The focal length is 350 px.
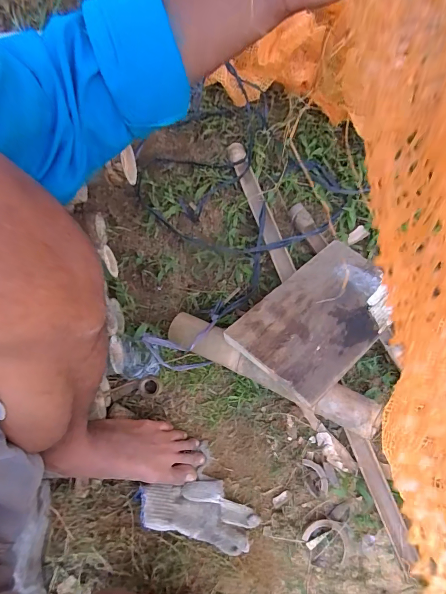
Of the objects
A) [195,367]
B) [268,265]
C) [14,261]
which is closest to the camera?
[14,261]

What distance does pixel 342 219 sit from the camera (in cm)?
73.5

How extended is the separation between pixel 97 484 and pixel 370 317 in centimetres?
52.2

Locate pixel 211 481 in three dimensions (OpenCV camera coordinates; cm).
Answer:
(-1.8, 30.8, 54.2)

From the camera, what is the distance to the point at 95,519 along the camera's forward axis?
53.8 centimetres

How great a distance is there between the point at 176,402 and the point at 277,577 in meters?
0.328

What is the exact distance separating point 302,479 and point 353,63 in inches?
29.12

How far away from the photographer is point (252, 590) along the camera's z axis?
0.464m

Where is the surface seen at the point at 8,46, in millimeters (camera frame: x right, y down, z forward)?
(-163, -190, 358)

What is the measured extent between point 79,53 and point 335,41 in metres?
0.520

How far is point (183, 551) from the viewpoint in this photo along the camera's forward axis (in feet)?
1.641

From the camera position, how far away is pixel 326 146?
765mm

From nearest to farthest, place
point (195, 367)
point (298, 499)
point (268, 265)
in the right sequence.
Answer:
point (298, 499)
point (195, 367)
point (268, 265)

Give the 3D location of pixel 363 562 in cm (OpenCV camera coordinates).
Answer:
(22.1, 41.9, 45.4)

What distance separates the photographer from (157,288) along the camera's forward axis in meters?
0.720

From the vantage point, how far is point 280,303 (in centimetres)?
58.4

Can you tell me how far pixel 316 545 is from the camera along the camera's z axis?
469 millimetres

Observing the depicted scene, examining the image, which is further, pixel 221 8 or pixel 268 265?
pixel 268 265

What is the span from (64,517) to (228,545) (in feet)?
0.865

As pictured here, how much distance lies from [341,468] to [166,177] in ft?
2.166

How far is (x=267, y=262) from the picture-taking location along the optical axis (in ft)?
2.347

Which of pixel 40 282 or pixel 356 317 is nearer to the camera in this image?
pixel 40 282

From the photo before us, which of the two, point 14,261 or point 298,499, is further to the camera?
point 298,499
